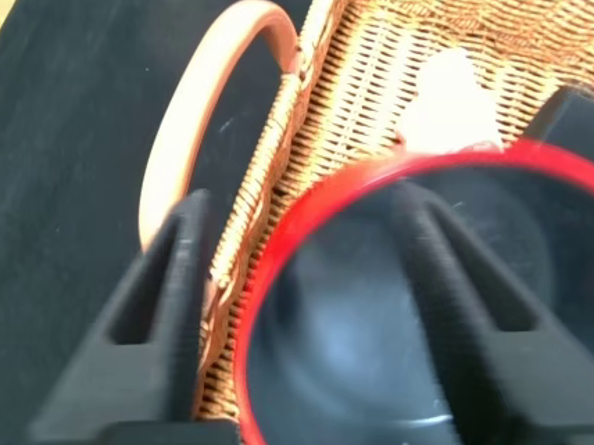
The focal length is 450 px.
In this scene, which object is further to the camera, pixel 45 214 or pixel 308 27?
pixel 45 214

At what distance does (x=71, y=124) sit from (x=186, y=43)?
0.274 ft

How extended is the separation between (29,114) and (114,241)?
9.3 centimetres

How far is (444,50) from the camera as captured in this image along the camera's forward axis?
10.54 inches

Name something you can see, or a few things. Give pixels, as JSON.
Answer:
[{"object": "pot", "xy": [350, 322]}]

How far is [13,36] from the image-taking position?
10.15 inches

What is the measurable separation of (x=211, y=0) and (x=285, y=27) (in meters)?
0.131

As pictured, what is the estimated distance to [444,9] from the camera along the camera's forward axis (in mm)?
257

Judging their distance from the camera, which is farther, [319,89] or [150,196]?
[319,89]

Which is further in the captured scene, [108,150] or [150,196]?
[108,150]

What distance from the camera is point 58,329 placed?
0.228 m

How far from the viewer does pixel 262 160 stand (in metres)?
0.184

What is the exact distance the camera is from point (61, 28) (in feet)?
0.855

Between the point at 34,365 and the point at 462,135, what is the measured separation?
24.7cm

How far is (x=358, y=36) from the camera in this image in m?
0.267

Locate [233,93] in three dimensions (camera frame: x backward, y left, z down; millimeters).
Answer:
(-264, 38, -77)

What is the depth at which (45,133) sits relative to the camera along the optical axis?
0.247 metres

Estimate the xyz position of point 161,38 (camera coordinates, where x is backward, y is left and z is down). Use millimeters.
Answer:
(-265, 82, -112)
